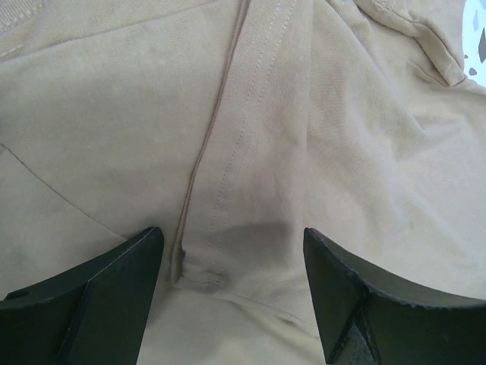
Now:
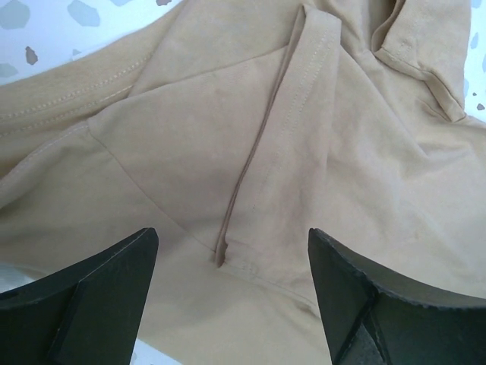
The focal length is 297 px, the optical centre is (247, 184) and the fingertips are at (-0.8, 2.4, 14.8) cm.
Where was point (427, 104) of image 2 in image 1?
[420, 67]
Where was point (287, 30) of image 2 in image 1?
out of view
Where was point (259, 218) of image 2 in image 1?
[225, 216]
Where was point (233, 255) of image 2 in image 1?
[193, 265]
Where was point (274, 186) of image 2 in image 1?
[241, 174]
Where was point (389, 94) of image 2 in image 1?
[376, 54]
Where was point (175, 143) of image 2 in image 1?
[97, 123]
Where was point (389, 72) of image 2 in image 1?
[374, 27]
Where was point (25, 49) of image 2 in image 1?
out of view
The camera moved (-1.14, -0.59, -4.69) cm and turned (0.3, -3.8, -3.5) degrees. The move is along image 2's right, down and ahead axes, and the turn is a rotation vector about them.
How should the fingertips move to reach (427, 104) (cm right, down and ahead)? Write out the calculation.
Same point in image 1: (420, 67)
Lens distortion: small
Corrected for the turn = (420, 67) rotated by (-0.3, 3.8, 3.5) degrees = (454, 76)
Parallax in y = 76 - 104 = -28 px
Pixels from centre = 76 - 184 = -108 px
Depth = (focal length · move down - pixels from centre · move ahead) / parallax = (297 · (-0.59) - (-108) · (-4.69)) / (-28) = (-175.23 - 506.52) / (-28) = -681.75 / (-28) = 24.3 cm
Right of the camera ≈ 14.9 cm
Down from the camera ≈ -6.7 cm
From the fingertips = (right, down, depth) - fingertips = (14.9, -6.7, 24.3) - (-0.8, 2.4, 14.8) = (15.7, -9.1, 9.5) cm
If I closed now, would that point be between the fingertips? no
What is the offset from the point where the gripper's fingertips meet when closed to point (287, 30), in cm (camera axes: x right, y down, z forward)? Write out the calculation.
Same point in image 1: out of view, so can't triangulate
Depth by eye ≈ 19.8 cm
Right of the camera = (x - centre x) · depth / focal length = (287 - 247) · 19.8 / 297 = 2.7 cm
Down from the camera = (y - centre y) · depth / focal length = (30 - 184) · 19.8 / 297 = -10.3 cm
From the fingertips = (right, down, depth) - fingertips = (2.7, -10.3, 19.8) - (-0.8, 2.4, 14.8) = (3.5, -12.7, 5.0) cm
If I closed now, would that point be between the fingertips? no
